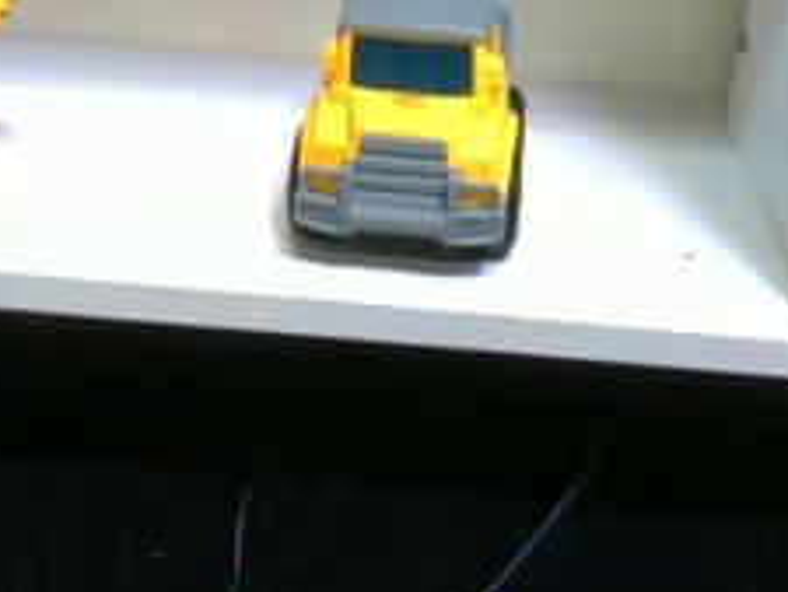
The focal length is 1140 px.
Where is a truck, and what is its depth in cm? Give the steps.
Location: (411, 134)
Edges: (324, 82), (522, 105)
Size in the image = sqrt((522 - 324)**2 + (105 - 82)**2) = 199 px
Real size ~ 5.3 cm
Distance = focal length * real size / size in the image = 1140 * 5.3 / 199 = 30.4 cm
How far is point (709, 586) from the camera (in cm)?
35.4
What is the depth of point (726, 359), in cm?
30.2
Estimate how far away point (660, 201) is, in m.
0.36
